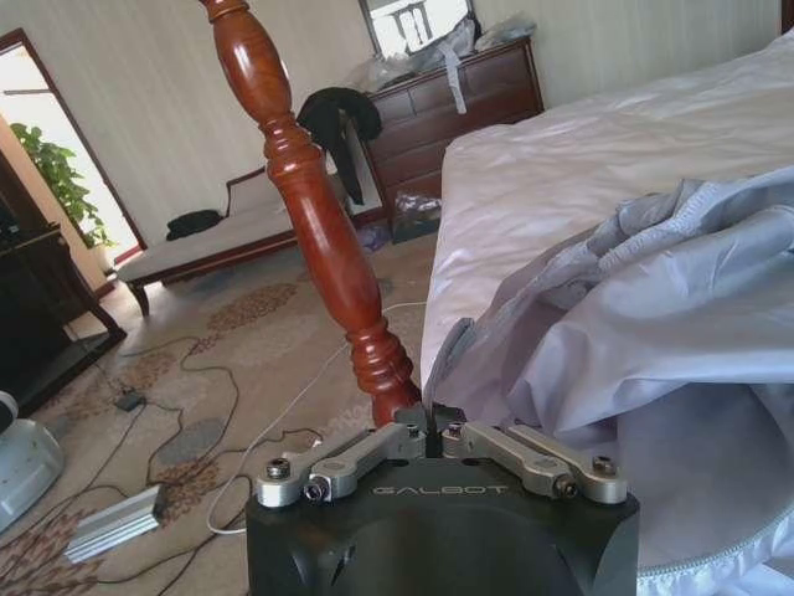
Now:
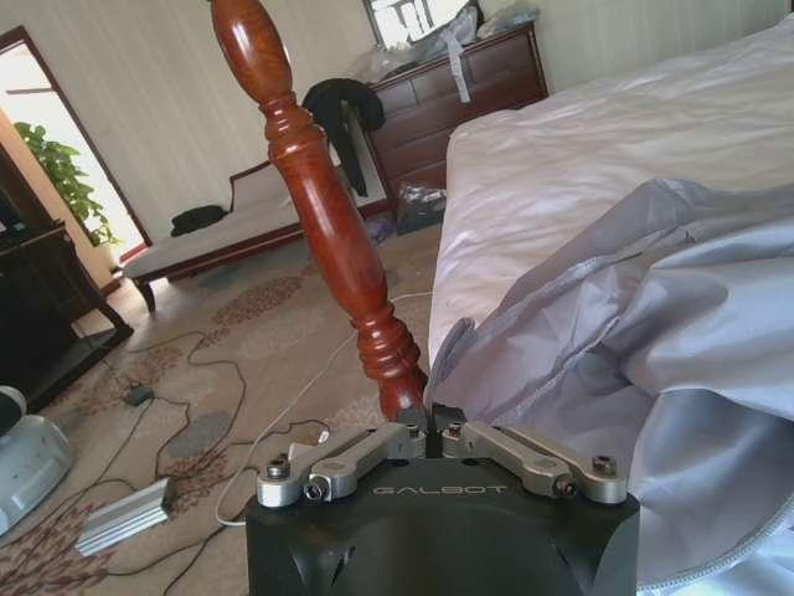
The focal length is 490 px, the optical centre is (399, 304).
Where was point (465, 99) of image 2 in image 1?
[462, 111]
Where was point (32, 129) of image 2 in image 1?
[29, 130]
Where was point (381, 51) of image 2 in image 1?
[379, 61]
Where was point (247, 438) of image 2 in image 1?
[239, 446]
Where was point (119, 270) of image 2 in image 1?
[113, 272]
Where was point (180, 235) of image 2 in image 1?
[175, 239]
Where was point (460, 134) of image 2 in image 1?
[456, 148]
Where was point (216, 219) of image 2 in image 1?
[212, 223]
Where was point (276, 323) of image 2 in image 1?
[270, 330]
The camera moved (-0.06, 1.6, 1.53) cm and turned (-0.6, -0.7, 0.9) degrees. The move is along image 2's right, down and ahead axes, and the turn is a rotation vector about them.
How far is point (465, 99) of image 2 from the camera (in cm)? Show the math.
In image 1: (462, 111)
Lens distortion: small
With the camera's turn undone = (462, 111) rotated by (0.6, 0.7, -0.9) degrees = (465, 104)
Parallax in y = 104 - 99 = 5 px, too small to triangulate
Depth ≈ 299.6 cm
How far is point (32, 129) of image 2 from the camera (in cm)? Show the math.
In image 1: (29, 130)
Lens distortion: small
With the camera's turn undone = (29, 130) rotated by (0.6, 0.7, -0.9) degrees = (34, 132)
Parallax in y = 132 - 129 = 3 px, too small to triangulate
Depth ≈ 472.9 cm
